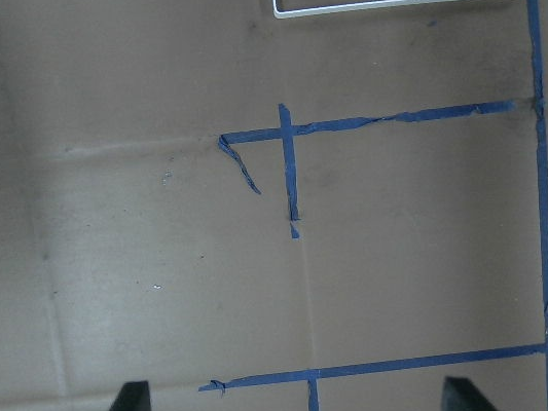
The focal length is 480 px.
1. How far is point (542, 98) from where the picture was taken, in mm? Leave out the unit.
456
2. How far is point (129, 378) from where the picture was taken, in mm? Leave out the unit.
466
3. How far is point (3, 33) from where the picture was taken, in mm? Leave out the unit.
433
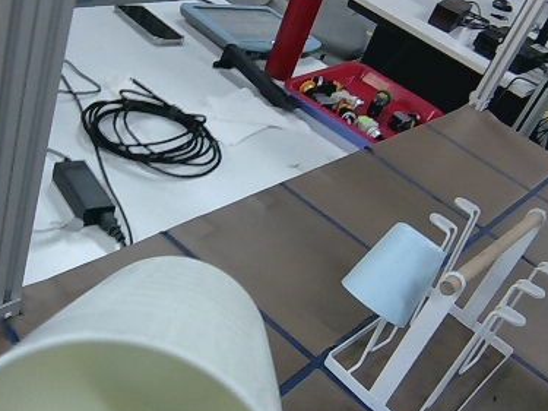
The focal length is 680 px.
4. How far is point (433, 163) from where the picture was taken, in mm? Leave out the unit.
1202
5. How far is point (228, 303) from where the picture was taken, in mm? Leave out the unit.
188
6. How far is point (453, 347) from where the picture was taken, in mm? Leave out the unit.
803
